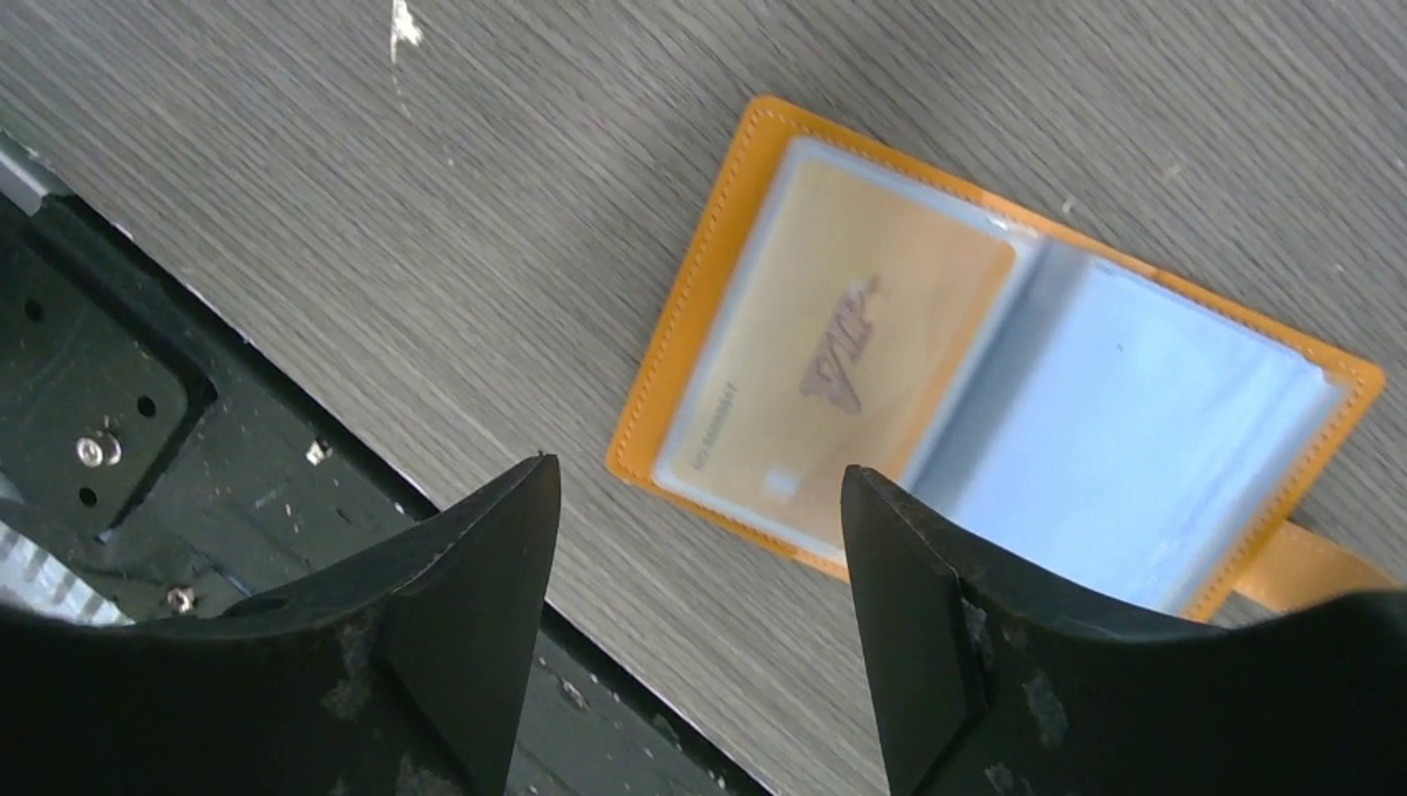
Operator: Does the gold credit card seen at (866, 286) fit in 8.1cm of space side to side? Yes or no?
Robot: yes
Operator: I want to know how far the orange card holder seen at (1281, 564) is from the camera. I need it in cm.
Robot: 17cm
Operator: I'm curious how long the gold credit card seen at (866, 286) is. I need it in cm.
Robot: 9cm
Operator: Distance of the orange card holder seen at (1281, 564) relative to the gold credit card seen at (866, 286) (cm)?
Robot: 12cm
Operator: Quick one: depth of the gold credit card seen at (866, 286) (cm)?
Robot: 17cm
